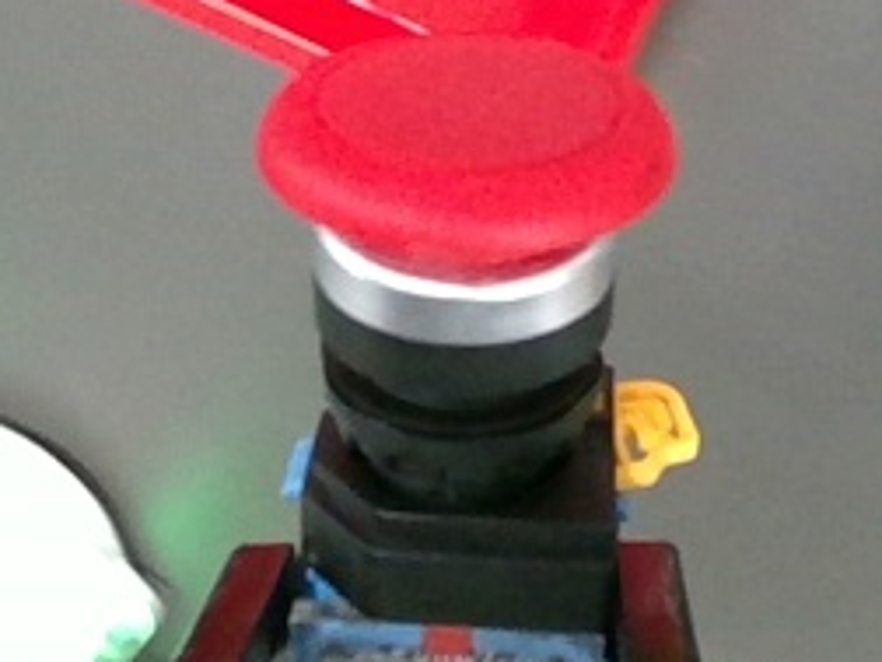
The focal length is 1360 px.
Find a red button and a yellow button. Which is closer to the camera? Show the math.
Red button: at (449, 152), depth: about 11.4 cm
Yellow button: at (652, 422), depth: about 15.5 cm
Compare the depths: 11.4 < 15.5
Closer to the camera: red button
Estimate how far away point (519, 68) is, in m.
0.127
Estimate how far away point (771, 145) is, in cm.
51.3
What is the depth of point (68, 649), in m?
0.643
